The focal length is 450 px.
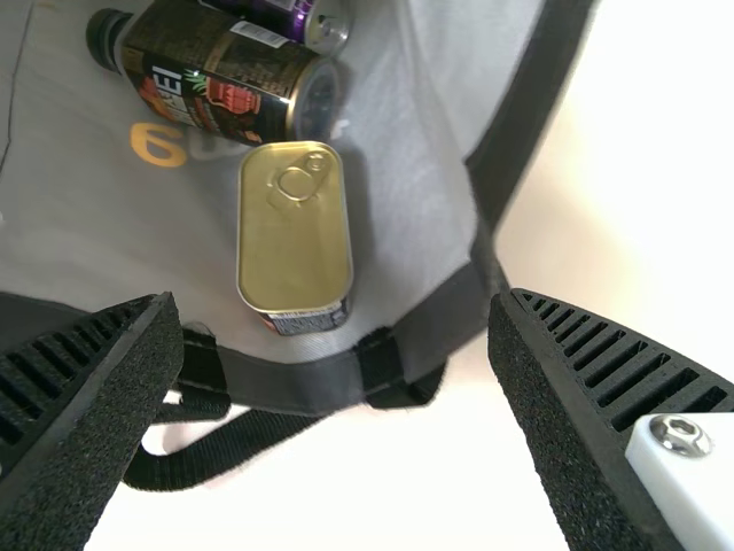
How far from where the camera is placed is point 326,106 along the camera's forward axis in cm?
28.1

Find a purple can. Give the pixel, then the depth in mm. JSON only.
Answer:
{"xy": [311, 17], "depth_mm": 280}

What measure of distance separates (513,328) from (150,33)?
280 mm

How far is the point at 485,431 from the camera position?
23.7 cm

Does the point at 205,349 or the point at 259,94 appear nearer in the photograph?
the point at 205,349

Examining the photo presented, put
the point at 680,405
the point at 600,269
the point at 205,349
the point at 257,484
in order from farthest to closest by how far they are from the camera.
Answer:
the point at 600,269 > the point at 257,484 > the point at 205,349 > the point at 680,405

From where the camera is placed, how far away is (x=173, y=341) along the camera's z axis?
0.363 feet

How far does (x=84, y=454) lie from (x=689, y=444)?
8.9cm

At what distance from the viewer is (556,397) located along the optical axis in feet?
0.25

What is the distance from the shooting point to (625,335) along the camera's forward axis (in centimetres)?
8.6

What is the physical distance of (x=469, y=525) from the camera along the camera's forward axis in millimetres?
222

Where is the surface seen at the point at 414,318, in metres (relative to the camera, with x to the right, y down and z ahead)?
(0.023, 0.021, 0.221)

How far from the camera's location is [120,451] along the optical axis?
8.3cm

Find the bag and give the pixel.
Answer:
(91, 242)

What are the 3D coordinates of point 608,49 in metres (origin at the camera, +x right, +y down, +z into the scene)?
(0.174, -0.162, 0.322)

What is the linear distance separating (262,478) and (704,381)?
0.21m

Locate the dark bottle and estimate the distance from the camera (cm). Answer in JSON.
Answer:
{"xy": [218, 74], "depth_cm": 25.6}

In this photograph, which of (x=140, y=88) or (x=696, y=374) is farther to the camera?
(x=140, y=88)

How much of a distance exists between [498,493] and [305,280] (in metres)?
0.14

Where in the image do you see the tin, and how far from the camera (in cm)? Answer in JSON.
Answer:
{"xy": [296, 230], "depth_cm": 23.3}

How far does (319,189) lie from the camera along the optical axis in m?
0.24
